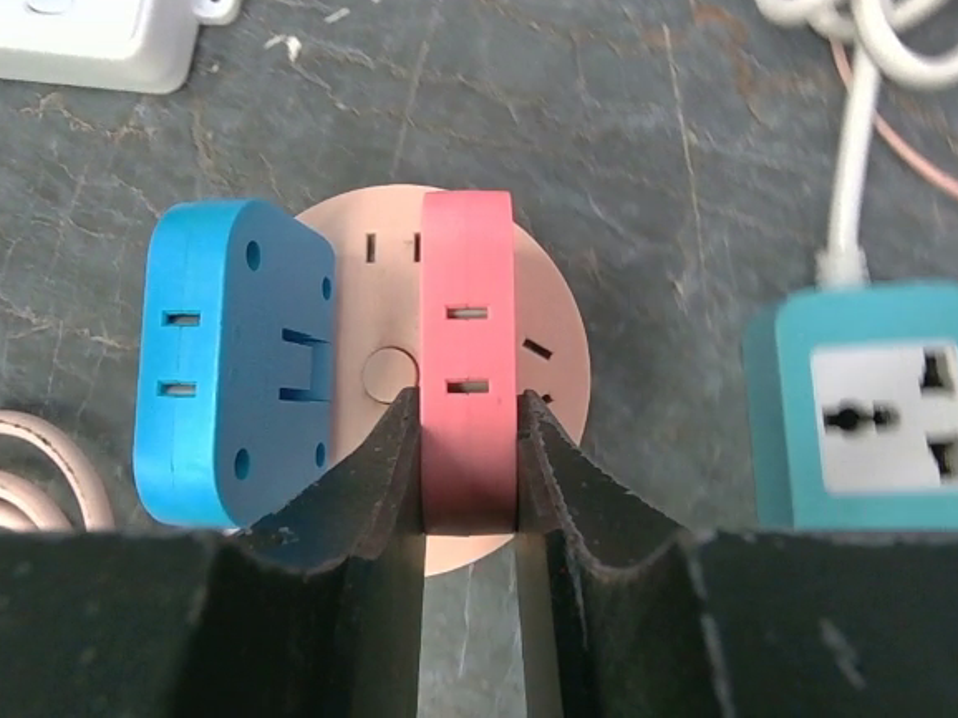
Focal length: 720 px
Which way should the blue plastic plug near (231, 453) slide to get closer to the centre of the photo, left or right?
Right
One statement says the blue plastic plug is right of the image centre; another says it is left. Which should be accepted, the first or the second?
The second
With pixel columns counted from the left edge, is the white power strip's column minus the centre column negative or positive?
Negative
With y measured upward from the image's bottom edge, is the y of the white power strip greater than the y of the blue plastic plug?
Yes
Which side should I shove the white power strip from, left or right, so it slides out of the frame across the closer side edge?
Right
